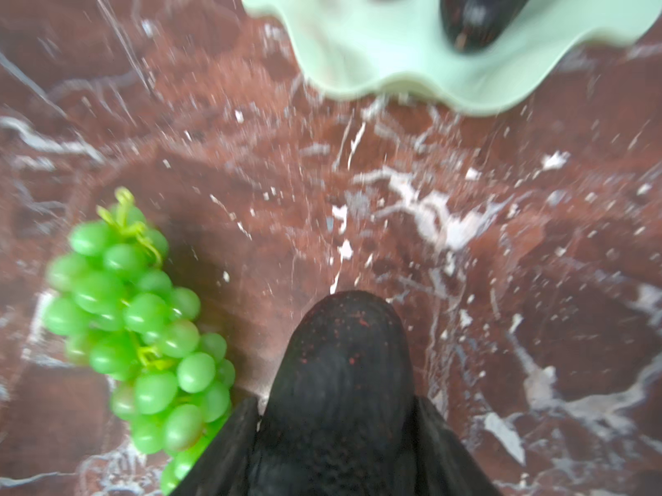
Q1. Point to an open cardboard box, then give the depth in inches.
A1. no open cardboard box in view

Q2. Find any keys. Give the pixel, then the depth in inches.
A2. not in view

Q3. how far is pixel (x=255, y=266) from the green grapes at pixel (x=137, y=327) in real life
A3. 2.9 in

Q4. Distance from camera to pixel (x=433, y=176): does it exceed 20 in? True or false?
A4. false

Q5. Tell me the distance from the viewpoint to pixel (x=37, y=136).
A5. 9.2 in

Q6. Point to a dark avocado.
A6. (x=343, y=343)

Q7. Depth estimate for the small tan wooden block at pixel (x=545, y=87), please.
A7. not in this picture

